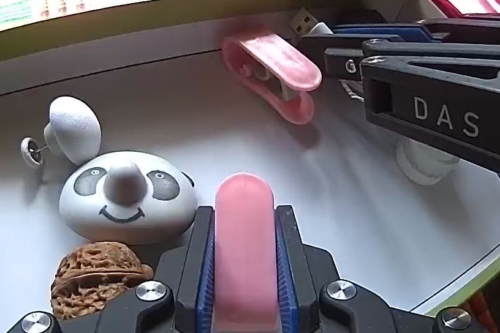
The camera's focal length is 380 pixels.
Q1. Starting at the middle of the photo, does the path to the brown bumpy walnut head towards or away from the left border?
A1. Towards.

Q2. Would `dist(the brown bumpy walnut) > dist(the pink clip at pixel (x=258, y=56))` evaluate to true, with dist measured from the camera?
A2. No.

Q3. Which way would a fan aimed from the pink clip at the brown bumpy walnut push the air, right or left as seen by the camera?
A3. Left.

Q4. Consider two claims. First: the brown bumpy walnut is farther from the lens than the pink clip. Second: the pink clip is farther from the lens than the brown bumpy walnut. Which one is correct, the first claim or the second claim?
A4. The second claim.

